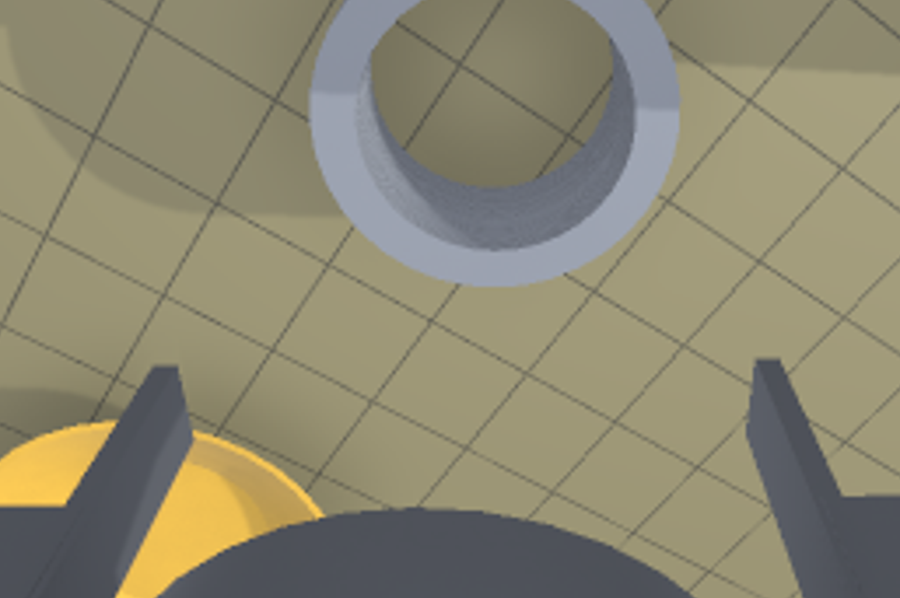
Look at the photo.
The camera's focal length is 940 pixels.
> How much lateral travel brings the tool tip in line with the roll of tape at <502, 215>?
0.3 centimeters right.
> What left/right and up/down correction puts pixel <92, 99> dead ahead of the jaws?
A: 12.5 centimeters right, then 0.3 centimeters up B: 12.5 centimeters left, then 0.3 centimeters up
B
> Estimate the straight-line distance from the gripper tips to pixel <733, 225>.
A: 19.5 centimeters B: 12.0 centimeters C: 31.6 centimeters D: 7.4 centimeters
A
